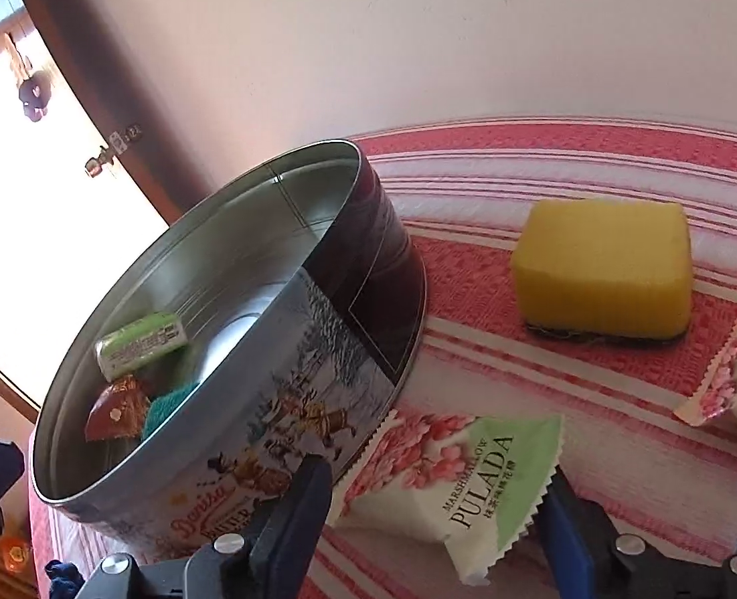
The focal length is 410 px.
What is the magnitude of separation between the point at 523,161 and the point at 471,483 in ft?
0.807

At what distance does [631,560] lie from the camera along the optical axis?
0.055 meters

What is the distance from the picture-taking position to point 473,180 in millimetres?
282

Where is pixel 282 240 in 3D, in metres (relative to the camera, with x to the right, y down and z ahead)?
(-0.070, -0.048, 0.331)

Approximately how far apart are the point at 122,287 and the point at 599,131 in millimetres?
401

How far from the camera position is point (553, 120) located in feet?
1.033

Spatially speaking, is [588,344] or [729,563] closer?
[729,563]

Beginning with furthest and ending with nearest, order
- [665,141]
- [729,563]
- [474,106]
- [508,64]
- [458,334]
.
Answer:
[474,106] → [508,64] → [665,141] → [458,334] → [729,563]

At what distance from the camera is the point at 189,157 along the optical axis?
0.901 m

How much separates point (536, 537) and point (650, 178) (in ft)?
0.697

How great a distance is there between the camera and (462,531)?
0.089m

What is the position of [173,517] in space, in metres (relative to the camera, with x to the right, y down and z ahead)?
(-0.067, 0.068, 0.112)

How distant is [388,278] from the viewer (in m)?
0.165

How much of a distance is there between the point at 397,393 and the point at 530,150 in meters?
0.225

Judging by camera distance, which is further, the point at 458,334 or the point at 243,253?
the point at 243,253

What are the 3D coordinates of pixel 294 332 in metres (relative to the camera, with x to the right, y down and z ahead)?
(-0.022, 0.009, 0.123)

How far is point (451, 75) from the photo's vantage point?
14.93 inches

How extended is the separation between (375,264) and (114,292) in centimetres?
25.8

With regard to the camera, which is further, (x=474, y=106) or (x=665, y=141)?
(x=474, y=106)

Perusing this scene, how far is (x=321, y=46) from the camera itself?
44.6cm

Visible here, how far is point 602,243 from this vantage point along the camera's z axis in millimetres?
133

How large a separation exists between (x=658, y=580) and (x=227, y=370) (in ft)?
0.373

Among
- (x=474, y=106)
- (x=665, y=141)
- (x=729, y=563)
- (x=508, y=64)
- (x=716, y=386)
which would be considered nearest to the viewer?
(x=729, y=563)
